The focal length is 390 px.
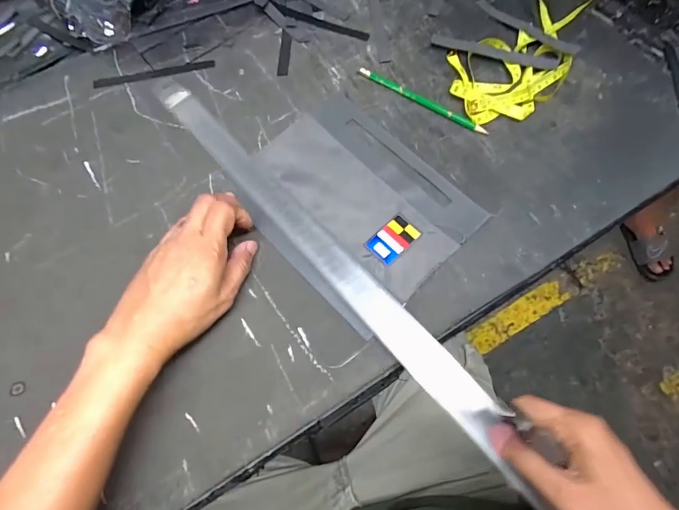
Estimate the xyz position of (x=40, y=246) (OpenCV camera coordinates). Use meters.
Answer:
(-0.303, -0.009, 0.393)

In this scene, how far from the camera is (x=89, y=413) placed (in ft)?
0.852

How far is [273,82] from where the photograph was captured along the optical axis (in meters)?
0.460

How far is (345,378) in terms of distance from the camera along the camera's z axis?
338 mm

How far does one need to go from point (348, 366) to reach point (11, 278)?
0.339 m

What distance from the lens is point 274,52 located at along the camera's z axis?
476 mm

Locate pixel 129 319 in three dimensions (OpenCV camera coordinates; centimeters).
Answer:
(-15.9, 4.9, 29.3)

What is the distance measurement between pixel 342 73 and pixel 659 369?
1359 millimetres

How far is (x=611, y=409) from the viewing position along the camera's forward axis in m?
1.135

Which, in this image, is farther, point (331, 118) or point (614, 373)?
point (614, 373)

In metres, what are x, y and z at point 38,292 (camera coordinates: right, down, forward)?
(-0.289, 0.036, 0.371)

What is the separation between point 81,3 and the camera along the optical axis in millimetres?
486

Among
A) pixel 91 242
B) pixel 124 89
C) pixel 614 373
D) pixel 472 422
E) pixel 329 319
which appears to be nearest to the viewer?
pixel 472 422

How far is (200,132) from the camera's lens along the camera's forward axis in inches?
16.99

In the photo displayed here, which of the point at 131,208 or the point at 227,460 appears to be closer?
the point at 227,460

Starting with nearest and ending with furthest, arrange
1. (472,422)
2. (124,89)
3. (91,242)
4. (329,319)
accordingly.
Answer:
(472,422), (329,319), (91,242), (124,89)

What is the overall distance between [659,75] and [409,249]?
0.379 m

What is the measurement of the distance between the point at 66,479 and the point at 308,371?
0.582ft

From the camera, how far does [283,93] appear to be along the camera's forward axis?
452 mm

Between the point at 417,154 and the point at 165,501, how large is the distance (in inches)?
15.38

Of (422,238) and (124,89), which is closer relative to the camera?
(422,238)

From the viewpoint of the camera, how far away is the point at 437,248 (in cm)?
37.5

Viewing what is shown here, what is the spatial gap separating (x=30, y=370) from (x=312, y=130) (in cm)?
35.5
